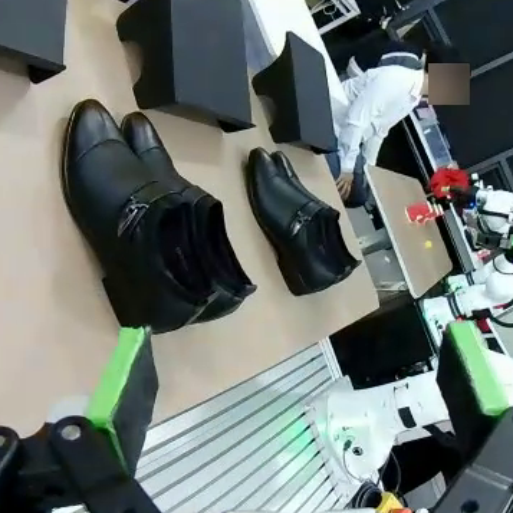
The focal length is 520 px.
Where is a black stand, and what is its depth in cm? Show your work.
Pixel: (293, 81)
Opposite edges: (284, 47), (300, 145)
Apparent span = sqrt((300 - 284)^2 + (145 - 47)^2) = 99 px
Actual span ≈ 21.5 cm
Distance = focal length * actual span / apparent span = 520 * 21.5 / 99 = 112.9 cm
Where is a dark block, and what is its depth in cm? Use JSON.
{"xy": [184, 26], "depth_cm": 70.8}
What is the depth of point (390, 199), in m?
2.26
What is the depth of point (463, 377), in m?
0.12
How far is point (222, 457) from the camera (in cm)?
74.3
